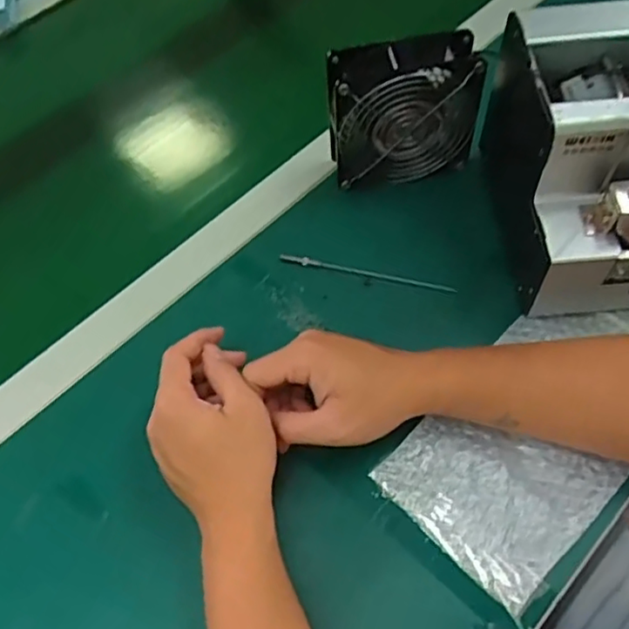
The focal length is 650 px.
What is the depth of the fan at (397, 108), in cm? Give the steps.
Edge pixels: (327, 87), (483, 87)
Actual size ≈ 13.1 cm
Size in pixels = 483 - 327 = 156 px
Distance = focal length × actual size / size in pixels = 650 × 13.1 / 156 = 54.6 cm
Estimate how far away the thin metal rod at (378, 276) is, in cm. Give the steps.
Edge pixels: (278, 257), (457, 290)
Actual size ≈ 15.0 cm
Size in pixels = √((457 - 278)² + (290 - 257)²) = 182 px
Distance = focal length × actual size / size in pixels = 650 × 15.0 / 182 = 53.6 cm
